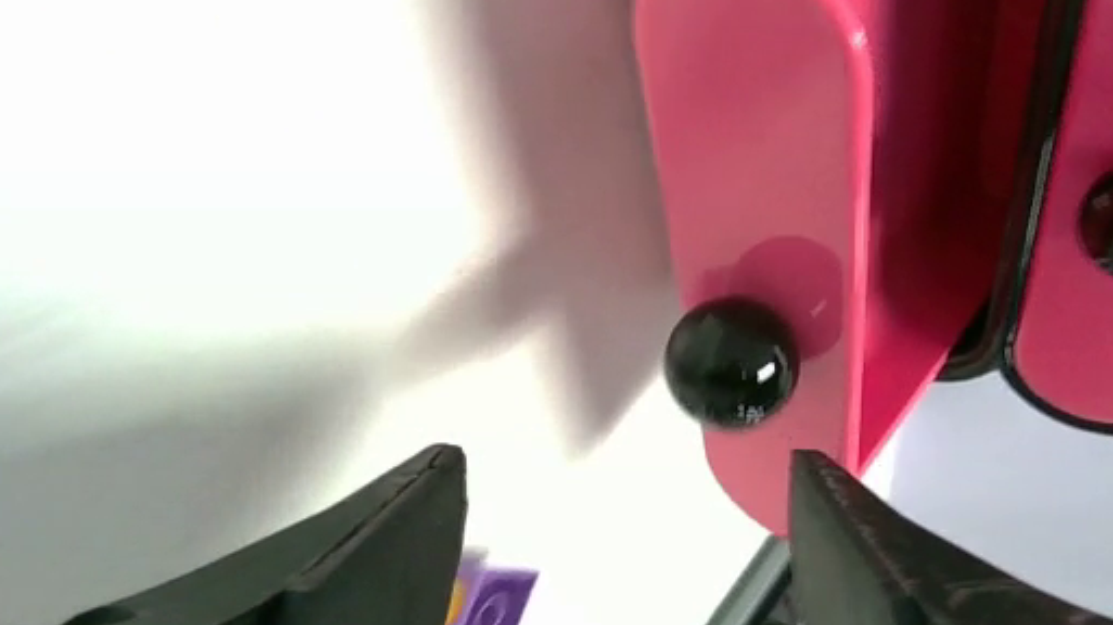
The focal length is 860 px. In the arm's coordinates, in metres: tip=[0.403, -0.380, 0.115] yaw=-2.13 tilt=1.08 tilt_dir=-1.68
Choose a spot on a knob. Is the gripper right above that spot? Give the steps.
Knob: pixel (730, 352)
Spot straight below the gripper: (291, 348)
Offset right in the image: about 0.049 m
Offset up in the image: about 0.000 m
Image right, in the arm's axes = (cos(yaw), sin(yaw)) = (cos(-2.13), sin(-2.13)) = (-0.531, -0.848)
Image up, in the arm's axes = (-sin(yaw), cos(yaw)) = (0.848, -0.531)
Move = offset right * image right + offset up * image up = 0.049 * (-0.531, -0.848) + 0.000 * (0.848, -0.531) = (-0.026, -0.042) m
Target = tip + move = (0.403, -0.380) + (-0.026, -0.042) = (0.377, -0.422) m
Distance to move = sqrt((-0.026)^2 + (-0.042)^2) = 0.049 m
Lined up (within 0.02 m)? 0.049 >= 0.02, so no
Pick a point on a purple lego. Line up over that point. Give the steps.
Purple lego: pixel (489, 595)
Spot straight below the gripper: (291, 348)
Offset right in the image: about 0.034 m
Offset up in the image: about -0.092 m
Image right, in the arm's axes = (cos(yaw), sin(yaw)) = (cos(-2.13), sin(-2.13)) = (-0.531, -0.848)
Image up, in the arm's axes = (-sin(yaw), cos(yaw)) = (0.848, -0.531)
Move = offset right * image right + offset up * image up = 0.034 * (-0.531, -0.848) + (-0.092) * (0.848, -0.531) = (-0.096, 0.020) m
Target = tip + move = (0.403, -0.380) + (-0.096, 0.020) = (0.307, -0.360) m
Distance to move = sqrt((-0.096)^2 + 0.020^2) = 0.098 m
Lined up before moving (within 0.02 m)? 0.098 >= 0.02, so no
